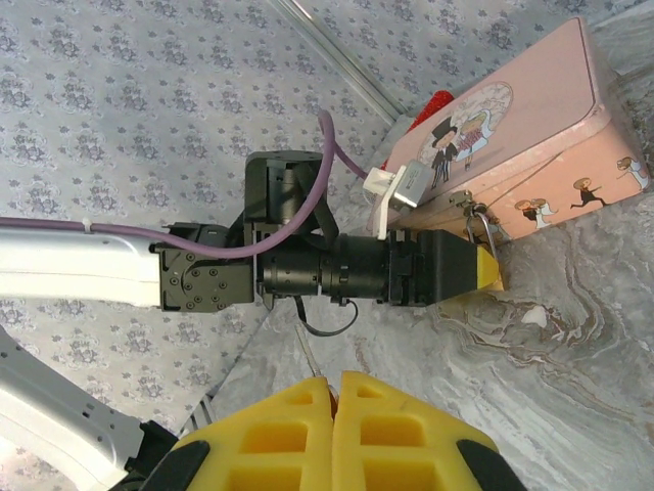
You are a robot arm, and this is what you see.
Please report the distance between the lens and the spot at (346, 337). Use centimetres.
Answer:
50 centimetres
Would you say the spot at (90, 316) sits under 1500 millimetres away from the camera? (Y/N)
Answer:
Y
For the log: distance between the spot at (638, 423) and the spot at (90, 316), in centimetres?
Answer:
72 centimetres
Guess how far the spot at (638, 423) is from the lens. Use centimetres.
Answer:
22 centimetres
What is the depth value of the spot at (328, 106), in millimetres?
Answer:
839 millimetres
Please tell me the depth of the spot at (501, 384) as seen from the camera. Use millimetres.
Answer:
302 millimetres
